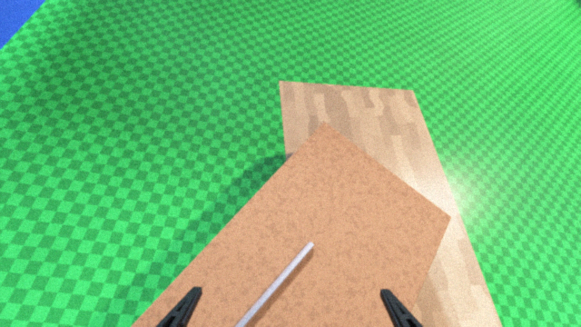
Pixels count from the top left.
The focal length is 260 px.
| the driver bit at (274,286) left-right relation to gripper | left |
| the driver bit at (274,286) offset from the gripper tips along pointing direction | 0.04m |
